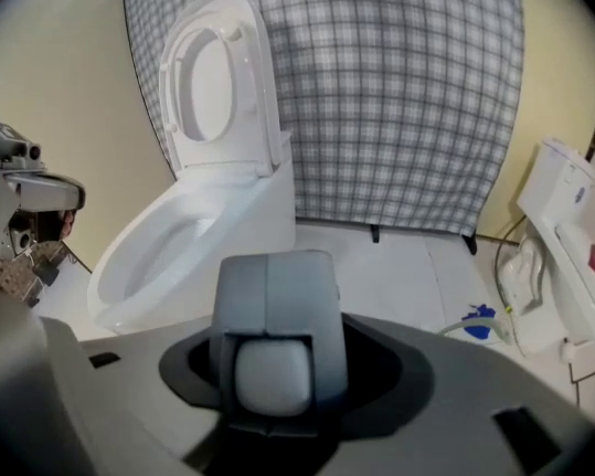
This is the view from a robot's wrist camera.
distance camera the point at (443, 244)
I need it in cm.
70.6

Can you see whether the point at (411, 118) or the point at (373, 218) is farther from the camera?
point at (373, 218)

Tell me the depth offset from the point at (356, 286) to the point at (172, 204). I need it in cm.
-20.6

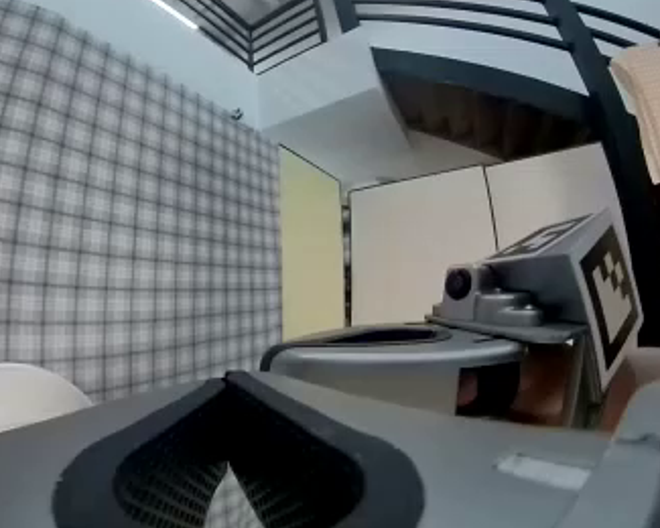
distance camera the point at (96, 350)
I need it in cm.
55.2

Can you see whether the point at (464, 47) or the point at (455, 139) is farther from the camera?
point at (455, 139)

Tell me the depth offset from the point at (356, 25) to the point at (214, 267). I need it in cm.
-110.4

